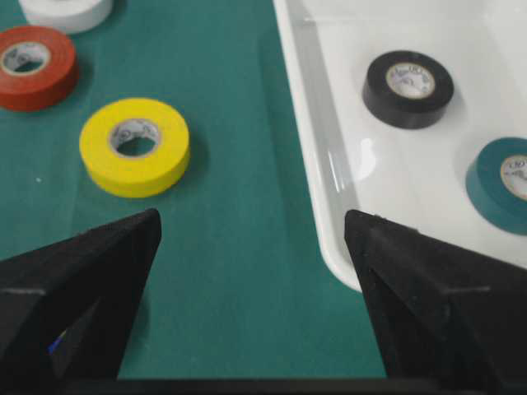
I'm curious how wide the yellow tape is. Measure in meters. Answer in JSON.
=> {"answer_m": 0.072}
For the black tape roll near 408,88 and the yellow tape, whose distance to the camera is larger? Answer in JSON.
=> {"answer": "black tape roll"}
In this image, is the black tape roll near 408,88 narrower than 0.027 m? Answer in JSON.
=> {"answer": false}
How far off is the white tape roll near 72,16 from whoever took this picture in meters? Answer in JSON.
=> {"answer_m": 0.426}
